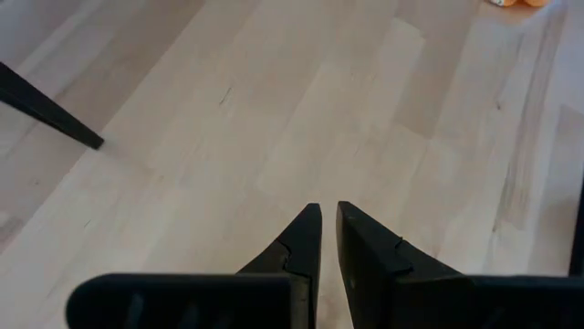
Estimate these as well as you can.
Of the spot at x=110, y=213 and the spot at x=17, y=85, the spot at x=17, y=85 is higher.
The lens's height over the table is 27 centimeters.
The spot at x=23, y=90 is 10 centimeters above the table.
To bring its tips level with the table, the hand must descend 16 centimeters.
